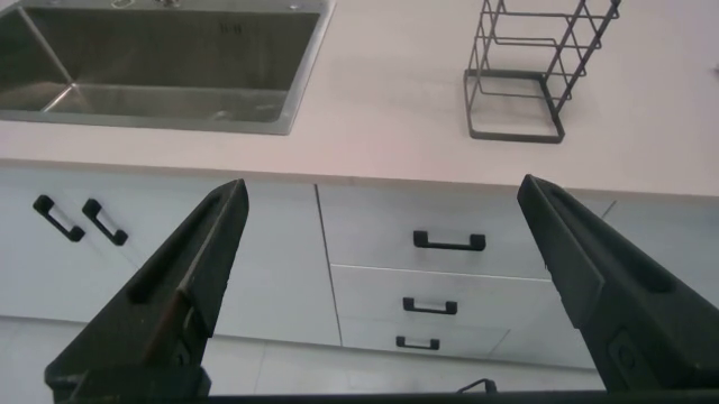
Tell me if the spot at pixel [549, 72] is farther away than the spot at pixel [218, 273].
Answer: Yes.
Tell me if the spot at pixel [123, 242] is farther away than the spot at pixel [189, 83].
Answer: No.
Tell me if the spot at pixel [538, 299] is farther away than the spot at pixel [474, 118].
Answer: Yes.
